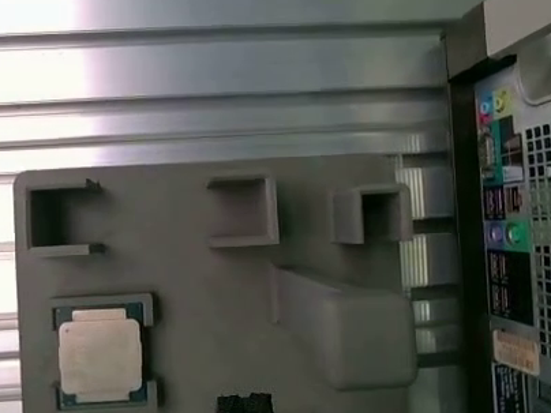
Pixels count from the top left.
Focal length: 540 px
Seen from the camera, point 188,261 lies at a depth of 30 centimeters.
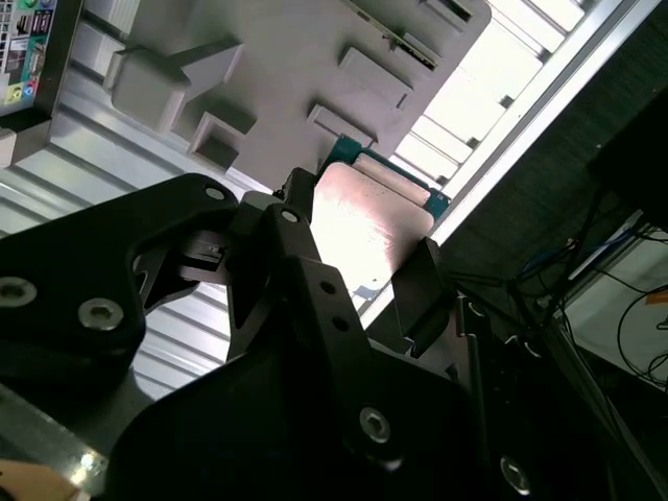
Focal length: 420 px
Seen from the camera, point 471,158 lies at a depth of 35 centimeters.
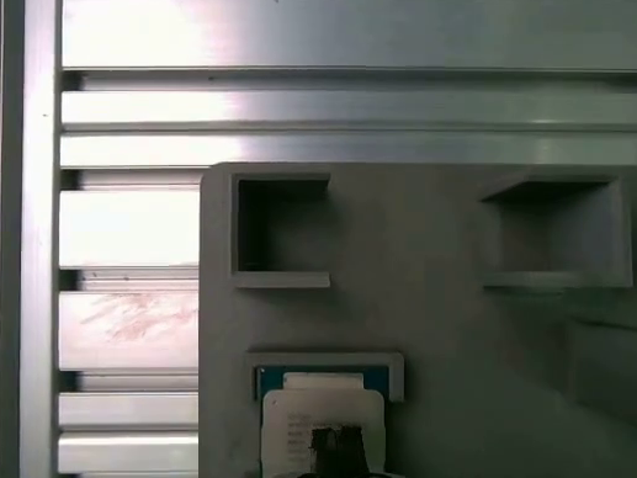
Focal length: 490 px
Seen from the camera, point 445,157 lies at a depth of 20 centimeters.
